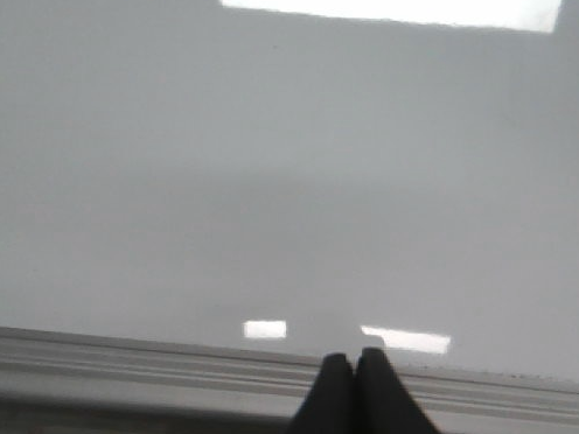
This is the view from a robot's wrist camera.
Figure out the distance from the fingertips to the edge strip seen at [120, 362]. Measure in inches. 3.4
